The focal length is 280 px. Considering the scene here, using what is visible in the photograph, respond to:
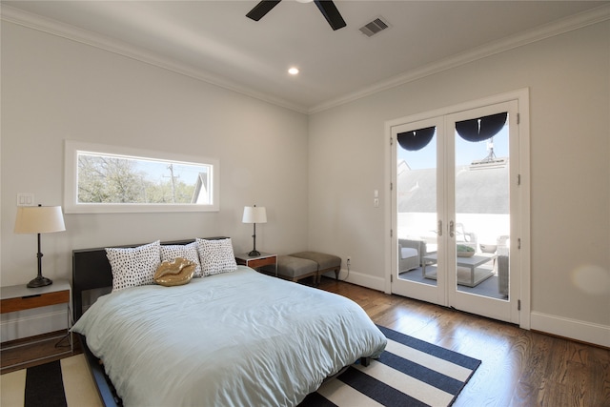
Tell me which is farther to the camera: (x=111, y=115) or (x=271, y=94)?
(x=271, y=94)

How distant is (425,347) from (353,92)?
11.9ft

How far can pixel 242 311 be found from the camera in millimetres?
2033

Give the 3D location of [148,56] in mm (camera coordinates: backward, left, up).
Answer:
(-3314, 1880, 1760)

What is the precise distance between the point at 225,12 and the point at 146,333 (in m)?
2.77

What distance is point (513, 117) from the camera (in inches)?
118

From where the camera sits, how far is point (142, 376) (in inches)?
57.6

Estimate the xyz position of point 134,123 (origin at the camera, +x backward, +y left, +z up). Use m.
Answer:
(-3.26, 2.01, 0.94)

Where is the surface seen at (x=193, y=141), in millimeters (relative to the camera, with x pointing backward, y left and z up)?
(-3736, 1501, 837)

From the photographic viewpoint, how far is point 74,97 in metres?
2.89

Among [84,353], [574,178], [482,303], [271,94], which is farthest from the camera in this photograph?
[271,94]

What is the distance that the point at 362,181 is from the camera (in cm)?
439

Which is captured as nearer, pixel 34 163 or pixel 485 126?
pixel 34 163

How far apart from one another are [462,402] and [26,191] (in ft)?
13.3

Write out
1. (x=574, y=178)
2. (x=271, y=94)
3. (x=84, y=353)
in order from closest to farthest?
1. (x=84, y=353)
2. (x=574, y=178)
3. (x=271, y=94)

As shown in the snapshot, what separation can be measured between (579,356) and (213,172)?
4.33 metres

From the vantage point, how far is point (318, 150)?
507 centimetres

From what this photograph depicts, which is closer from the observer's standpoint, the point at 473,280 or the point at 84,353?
the point at 84,353

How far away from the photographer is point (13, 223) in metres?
2.59

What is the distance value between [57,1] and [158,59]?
1009 millimetres

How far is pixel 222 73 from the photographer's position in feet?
12.6

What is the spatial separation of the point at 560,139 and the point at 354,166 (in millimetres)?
2478

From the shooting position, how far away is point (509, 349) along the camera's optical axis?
2.49 m
